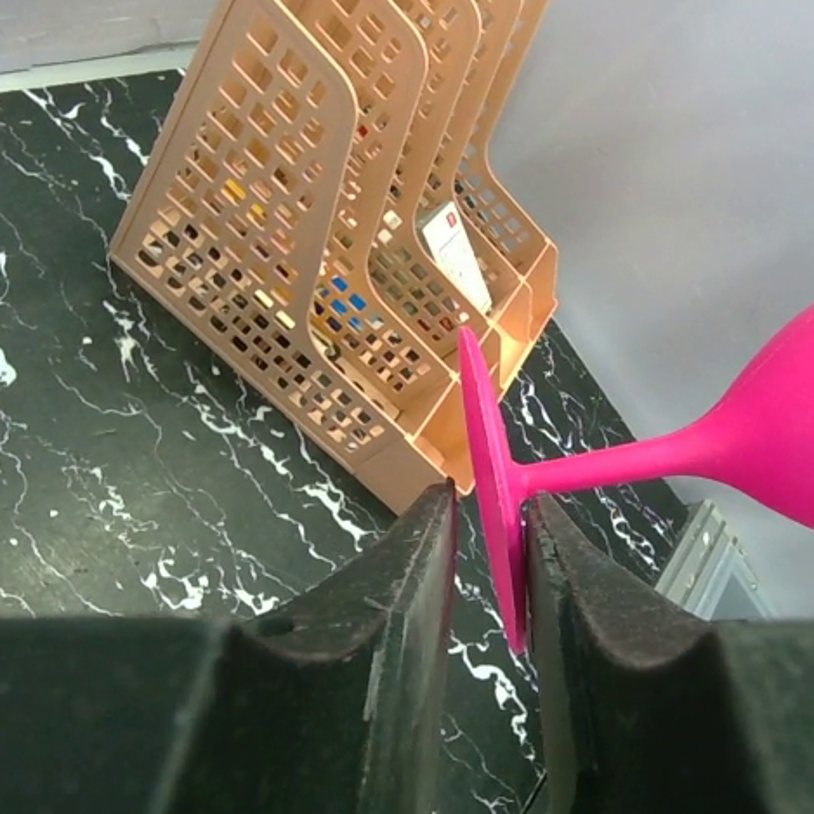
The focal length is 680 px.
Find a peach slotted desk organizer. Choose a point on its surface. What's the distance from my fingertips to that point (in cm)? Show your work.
Where the fingertips would meet: at (487, 500), depth ~ 14.9 cm
Peach slotted desk organizer: at (332, 115), depth ~ 35.7 cm
Ahead = object depth - fingertip depth = 35.7 - 14.9 = 20.8 cm
Right of the fingertips ~ -8.4 cm
Down from the fingertips ~ -17.7 cm
Straight-line distance = sqrt(ahead**2 + right**2 + down**2) = sqrt(20.8**2 + (-8.4)**2 + (-17.7)**2) = 28.6 cm
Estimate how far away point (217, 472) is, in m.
0.507
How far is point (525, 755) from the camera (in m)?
0.591
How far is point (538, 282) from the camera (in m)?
0.772
